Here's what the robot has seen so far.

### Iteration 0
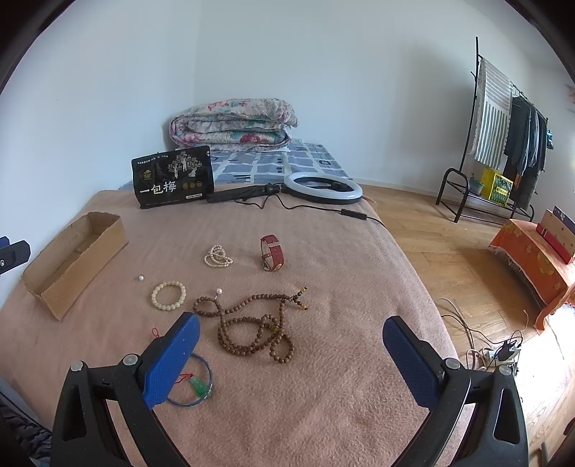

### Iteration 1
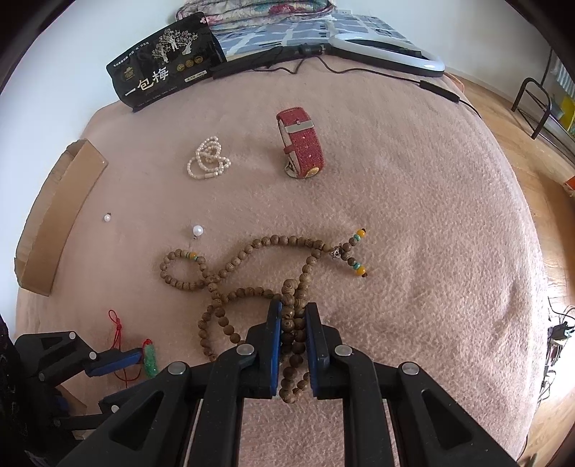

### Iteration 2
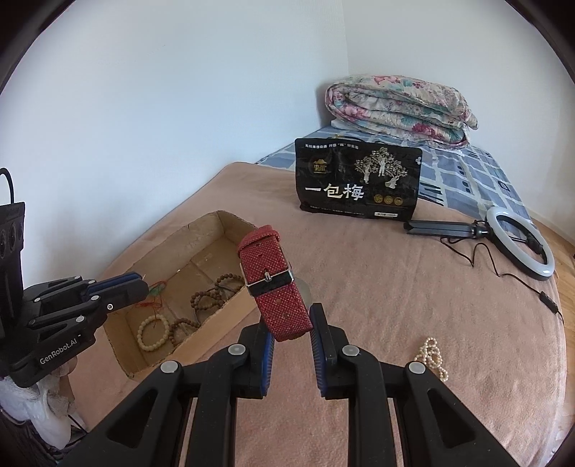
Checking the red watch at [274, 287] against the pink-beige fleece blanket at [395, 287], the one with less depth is the red watch.
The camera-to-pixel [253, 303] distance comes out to 28.0 cm.
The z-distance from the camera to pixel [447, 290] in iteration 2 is 27.4 cm.
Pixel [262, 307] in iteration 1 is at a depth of 14.2 cm.
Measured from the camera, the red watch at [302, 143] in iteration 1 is 13.6 cm away.
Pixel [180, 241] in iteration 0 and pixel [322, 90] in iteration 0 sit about 155.2 cm from each other.
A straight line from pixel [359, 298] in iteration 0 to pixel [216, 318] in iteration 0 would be 21.5 cm long.
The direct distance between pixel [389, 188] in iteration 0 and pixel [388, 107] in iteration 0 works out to 73.6 cm.
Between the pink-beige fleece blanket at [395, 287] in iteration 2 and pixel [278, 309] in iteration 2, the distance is 26.1 cm.
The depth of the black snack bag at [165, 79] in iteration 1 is 28.8 cm.
